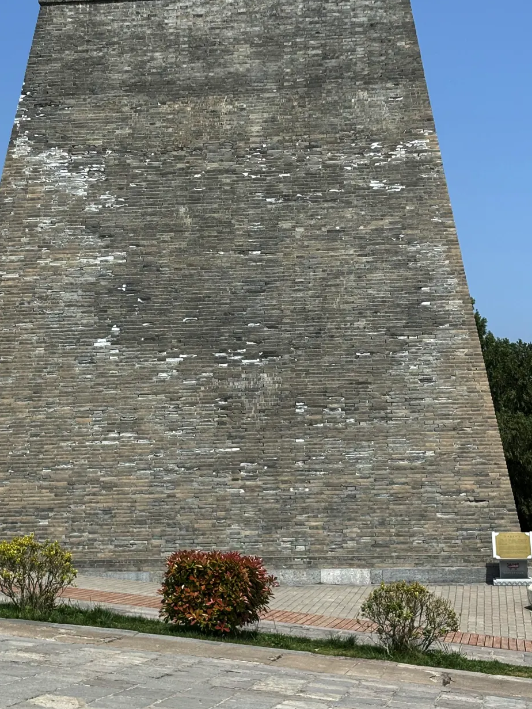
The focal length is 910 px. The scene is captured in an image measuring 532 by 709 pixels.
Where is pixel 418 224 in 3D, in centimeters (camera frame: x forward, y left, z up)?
(1661, -277, 238)

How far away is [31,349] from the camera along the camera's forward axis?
1636cm

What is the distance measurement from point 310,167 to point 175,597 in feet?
33.6

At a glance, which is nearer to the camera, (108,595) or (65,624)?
(65,624)

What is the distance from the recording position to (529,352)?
28150mm

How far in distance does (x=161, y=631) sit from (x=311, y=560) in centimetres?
614

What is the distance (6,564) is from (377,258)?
9.23 meters

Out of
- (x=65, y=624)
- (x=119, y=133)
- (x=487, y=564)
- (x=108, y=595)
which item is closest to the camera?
(x=65, y=624)

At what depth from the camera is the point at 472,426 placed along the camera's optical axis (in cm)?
1545

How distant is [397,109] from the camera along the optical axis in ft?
57.3

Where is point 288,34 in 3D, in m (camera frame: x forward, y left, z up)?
(18.30, -0.46, 6.47)

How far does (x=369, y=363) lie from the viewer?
15930mm

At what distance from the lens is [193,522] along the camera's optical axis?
15.1 m

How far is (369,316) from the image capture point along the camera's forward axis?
16213mm

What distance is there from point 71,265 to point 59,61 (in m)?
4.62

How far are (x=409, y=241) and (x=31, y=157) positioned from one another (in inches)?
295

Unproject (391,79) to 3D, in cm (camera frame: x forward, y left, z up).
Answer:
(1767, -244, 535)

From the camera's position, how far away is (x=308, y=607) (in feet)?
40.9

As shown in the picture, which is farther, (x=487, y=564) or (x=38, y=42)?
(x=38, y=42)

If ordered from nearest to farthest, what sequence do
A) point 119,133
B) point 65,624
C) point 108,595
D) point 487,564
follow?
point 65,624 → point 108,595 → point 487,564 → point 119,133

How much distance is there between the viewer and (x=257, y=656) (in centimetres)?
802

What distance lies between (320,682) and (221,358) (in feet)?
31.2

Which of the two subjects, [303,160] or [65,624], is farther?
[303,160]
